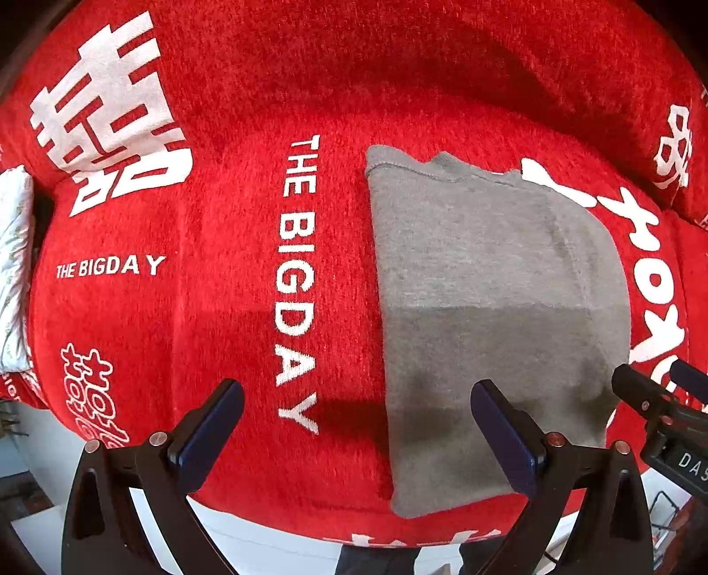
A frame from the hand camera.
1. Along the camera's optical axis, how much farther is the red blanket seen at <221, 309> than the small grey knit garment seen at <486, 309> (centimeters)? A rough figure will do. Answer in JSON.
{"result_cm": 8}
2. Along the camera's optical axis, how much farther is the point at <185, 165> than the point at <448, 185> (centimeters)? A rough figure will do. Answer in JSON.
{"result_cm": 10}
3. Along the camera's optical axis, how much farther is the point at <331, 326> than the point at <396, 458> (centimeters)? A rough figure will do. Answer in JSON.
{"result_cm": 6}
